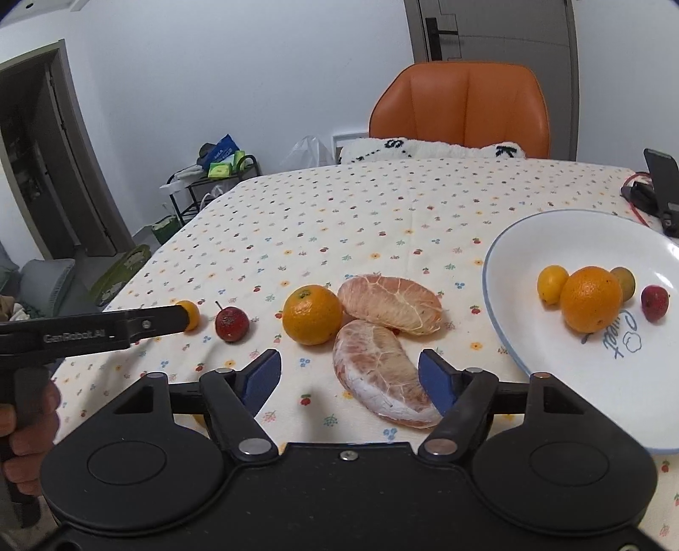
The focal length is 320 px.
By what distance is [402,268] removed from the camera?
254 mm

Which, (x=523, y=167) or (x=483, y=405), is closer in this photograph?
(x=483, y=405)

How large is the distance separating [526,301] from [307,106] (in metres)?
1.714

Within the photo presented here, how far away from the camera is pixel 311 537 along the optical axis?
0.035 m

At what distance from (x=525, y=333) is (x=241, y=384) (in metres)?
0.156

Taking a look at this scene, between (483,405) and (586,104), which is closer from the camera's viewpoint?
(483,405)

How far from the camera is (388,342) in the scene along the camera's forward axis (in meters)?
0.182

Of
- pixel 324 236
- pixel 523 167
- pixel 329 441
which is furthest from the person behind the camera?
pixel 523 167

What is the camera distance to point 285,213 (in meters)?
0.382

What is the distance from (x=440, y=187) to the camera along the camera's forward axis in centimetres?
36.8

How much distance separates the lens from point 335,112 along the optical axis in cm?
155.4

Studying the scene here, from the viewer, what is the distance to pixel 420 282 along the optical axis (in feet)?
0.779

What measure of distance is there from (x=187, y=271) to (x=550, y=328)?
0.340 meters

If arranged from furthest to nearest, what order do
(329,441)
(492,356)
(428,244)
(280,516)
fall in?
1. (428,244)
2. (492,356)
3. (329,441)
4. (280,516)

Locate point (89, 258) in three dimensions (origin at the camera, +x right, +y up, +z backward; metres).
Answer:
(-2.722, 0.228, -2.488)

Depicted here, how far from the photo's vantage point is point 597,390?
129mm

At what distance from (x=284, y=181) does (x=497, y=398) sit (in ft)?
1.553

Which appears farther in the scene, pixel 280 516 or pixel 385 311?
pixel 385 311

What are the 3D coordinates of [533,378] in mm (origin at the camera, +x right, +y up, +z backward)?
(56, -30, -81)

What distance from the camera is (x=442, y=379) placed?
10.4 cm

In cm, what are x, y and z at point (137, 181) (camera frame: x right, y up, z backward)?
(-171.7, 79.9, -206.2)

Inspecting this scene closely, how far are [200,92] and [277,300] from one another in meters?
1.961

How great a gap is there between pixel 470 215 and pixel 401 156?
455 millimetres
